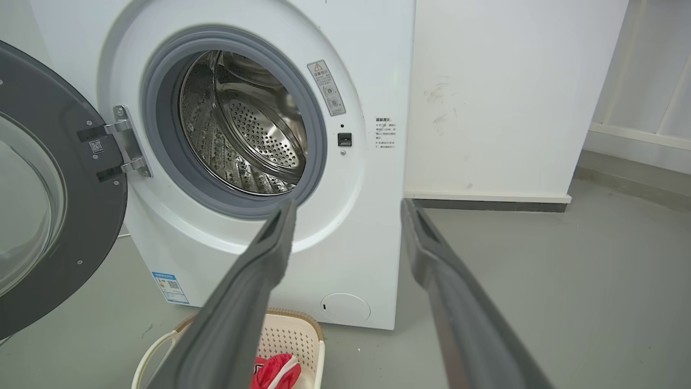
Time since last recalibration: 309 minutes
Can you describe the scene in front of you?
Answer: A white front-loading washing machine stands on a grey floor, with its round door swung out to the left and its metal drum visible. A light-coloured basket holding something red and white sits in front of it, and your two dark gripper fingers reach in from the bottom. To the right there is a plain white surface and more of the grey floor.
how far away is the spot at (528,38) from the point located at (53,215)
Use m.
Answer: 1.221m
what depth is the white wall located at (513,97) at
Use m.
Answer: 0.882m
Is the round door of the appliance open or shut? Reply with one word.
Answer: Open
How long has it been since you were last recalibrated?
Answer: It has been 309 minutes since my last recalibration.
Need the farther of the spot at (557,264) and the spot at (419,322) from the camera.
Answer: the spot at (557,264)
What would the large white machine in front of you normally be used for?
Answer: Washing clothes
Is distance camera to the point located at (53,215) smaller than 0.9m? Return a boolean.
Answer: true
